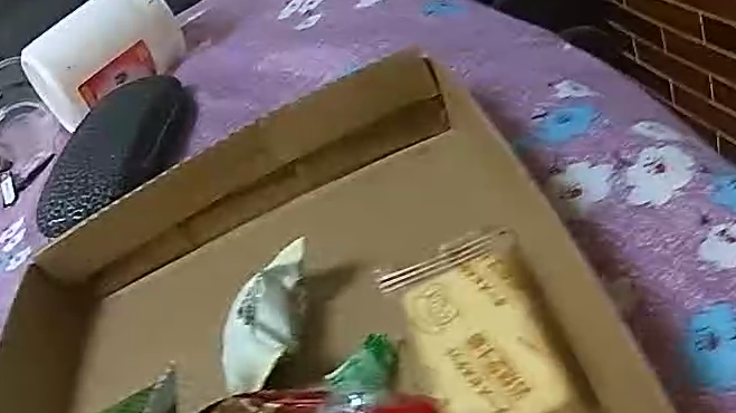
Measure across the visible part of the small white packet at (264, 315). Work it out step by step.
Real span: about 2.3 cm
Endpoints: (228, 313), (298, 318)
Span in pixels = sqrt((298 - 228)^2 + (318 - 313)^2) = 70 px
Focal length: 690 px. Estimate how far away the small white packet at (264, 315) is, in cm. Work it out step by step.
Distance from the camera = focal length * real span / span in pixels = 690 * 2.3 / 70 = 22.7 cm
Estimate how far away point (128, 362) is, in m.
0.27
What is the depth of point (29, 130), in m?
0.49
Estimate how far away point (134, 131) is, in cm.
35.8
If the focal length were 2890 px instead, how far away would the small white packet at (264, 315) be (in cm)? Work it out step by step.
Distance from the camera = focal length * real span / span in pixels = 2890 * 2.3 / 70 = 95.0 cm
